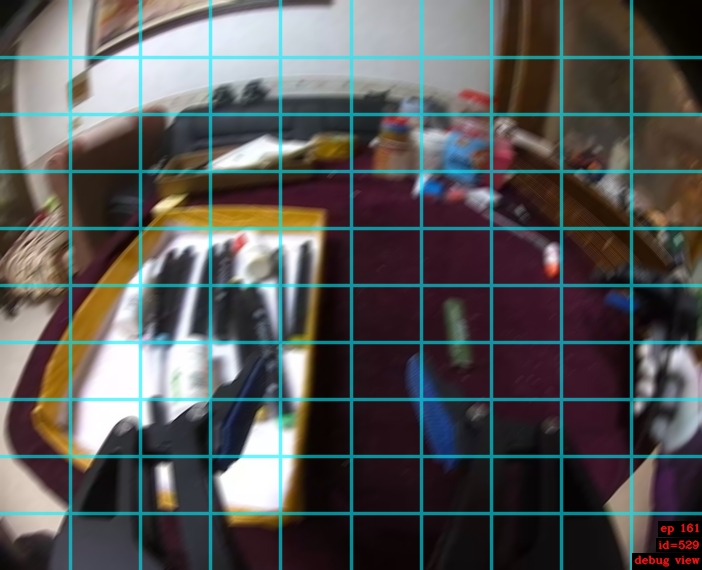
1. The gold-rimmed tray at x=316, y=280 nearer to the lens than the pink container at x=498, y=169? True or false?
true
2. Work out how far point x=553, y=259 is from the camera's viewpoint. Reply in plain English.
The estimated depth of point x=553, y=259 from the camera is 33.4 centimetres.
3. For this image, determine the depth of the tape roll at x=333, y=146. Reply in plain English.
The tape roll at x=333, y=146 is at a depth of 59.9 centimetres.
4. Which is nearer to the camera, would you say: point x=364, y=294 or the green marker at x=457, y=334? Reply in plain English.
Of the two, point x=364, y=294 and the green marker at x=457, y=334, the one nearest the camera is the green marker at x=457, y=334.
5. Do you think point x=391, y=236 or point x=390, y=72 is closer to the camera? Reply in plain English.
Of point x=391, y=236 and point x=390, y=72, the shallower in depth is point x=391, y=236.
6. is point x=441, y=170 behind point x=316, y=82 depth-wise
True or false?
false
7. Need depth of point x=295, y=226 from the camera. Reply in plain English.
The camera's distance to point x=295, y=226 comes out to 33.1 centimetres.
